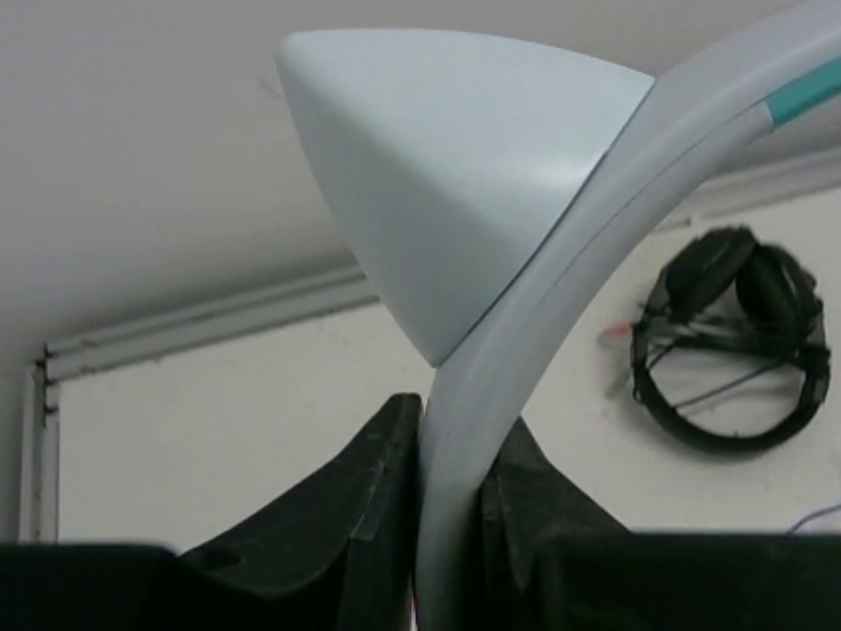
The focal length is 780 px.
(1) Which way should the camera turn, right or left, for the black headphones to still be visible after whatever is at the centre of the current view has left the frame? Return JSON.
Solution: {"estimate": "right"}
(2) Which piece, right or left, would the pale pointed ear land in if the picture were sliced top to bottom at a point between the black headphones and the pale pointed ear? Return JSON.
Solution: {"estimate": "left"}
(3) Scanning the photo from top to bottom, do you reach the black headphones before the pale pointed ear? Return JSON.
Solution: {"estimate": "no"}
